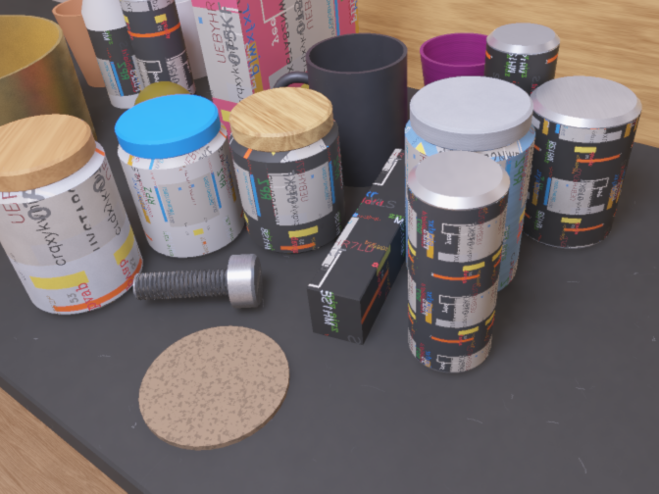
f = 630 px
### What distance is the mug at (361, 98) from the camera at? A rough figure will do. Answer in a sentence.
It's about 509 millimeters away.

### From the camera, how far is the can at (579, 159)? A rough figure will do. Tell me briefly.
Around 422 millimeters.

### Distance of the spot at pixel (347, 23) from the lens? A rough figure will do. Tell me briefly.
Maybe 674 millimeters.

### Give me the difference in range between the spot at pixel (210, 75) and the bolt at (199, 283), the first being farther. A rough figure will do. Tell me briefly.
Just about 146 millimeters.

